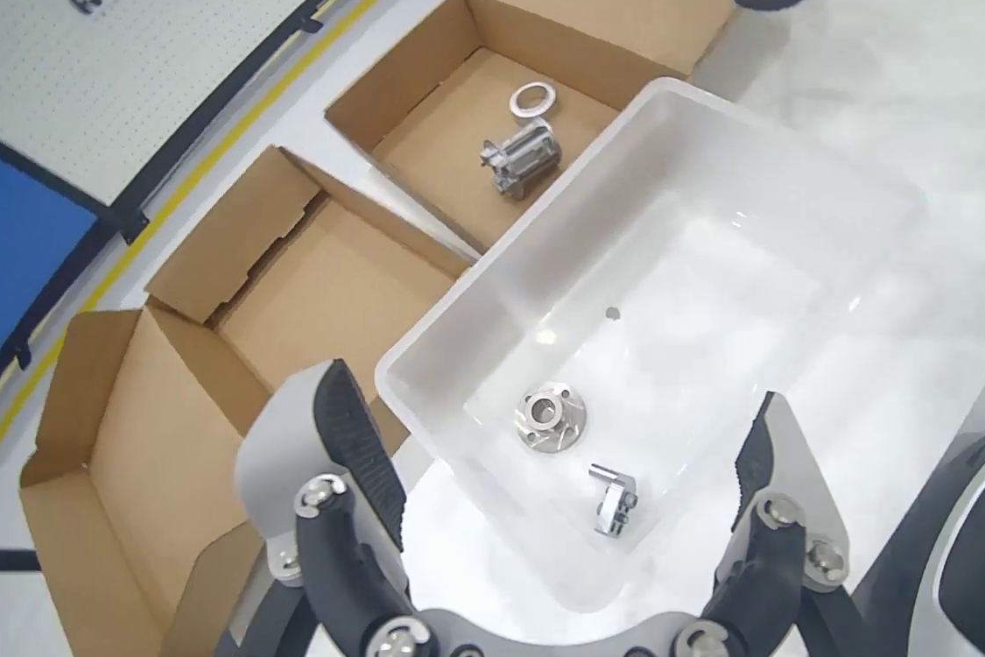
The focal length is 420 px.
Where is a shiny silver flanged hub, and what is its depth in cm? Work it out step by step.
Location: (550, 416)
Endpoints: (518, 434), (582, 402)
Size in the image = sqrt((582 - 518)^2 + (434 - 402)^2) = 72 px
Actual size: about 5.5 cm
Distance from the camera = focal length * actual size / size in the image = 420 * 5.5 / 72 = 32.1 cm
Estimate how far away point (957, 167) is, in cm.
29.9
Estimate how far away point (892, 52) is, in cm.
34.2
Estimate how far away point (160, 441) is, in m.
0.372
